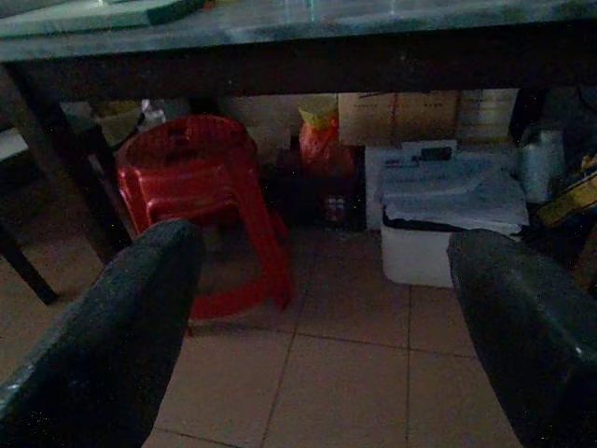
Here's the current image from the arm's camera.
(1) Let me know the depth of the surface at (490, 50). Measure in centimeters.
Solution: Its depth is about 43.0 cm.
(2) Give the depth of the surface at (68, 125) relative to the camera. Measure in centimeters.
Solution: It's about 74.4 cm away.
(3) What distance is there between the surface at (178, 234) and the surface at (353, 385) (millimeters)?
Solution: Around 848 mm, point to point.
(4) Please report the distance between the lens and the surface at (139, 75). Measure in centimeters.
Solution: The surface at (139, 75) sits about 56.8 cm away.
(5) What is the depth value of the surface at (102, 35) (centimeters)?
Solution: Approximately 55.1 cm.
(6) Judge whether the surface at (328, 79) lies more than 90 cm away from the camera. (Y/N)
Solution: N
